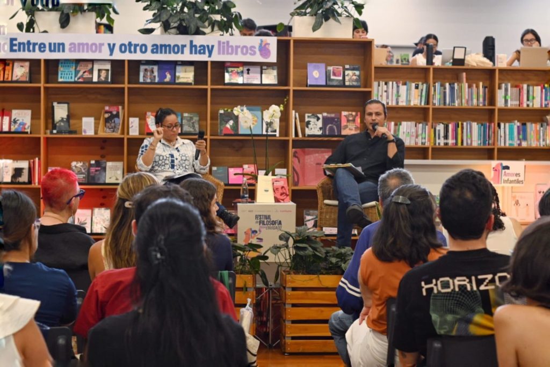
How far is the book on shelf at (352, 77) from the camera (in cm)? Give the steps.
Endpoints: (352, 65), (352, 87)
Actual span ≈ 21.4 cm
Span in the image = 87 − 65 = 22 px
Focal length ≈ 690 px
Distance from the camera = focal length × actual span / span in the image = 690 × 21.4 / 22 = 671.2 cm
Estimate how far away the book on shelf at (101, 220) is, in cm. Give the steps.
Endpoints: (101, 207), (101, 233)
Actual span ≈ 24.5 cm
Span in the image = 233 − 207 = 26 px
Distance from the camera = focal length × actual span / span in the image = 690 × 24.5 / 26 = 650.2 cm
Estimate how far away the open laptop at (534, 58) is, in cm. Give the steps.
Endpoints: (520, 57), (549, 57)
Actual span ≈ 34.0 cm
Span in the image = 549 − 520 = 29 px
Distance from the camera = focal length × actual span / span in the image = 690 × 34.0 / 29 = 809.0 cm
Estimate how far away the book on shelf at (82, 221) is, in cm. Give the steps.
Endpoints: (87, 208), (88, 233)
Actual span ≈ 23.0 cm
Span in the image = √((88 − 87)² + (233 − 208)²) = 25 px
Distance from the camera = focal length × actual span / span in the image = 690 × 23.0 / 25 = 634.8 cm
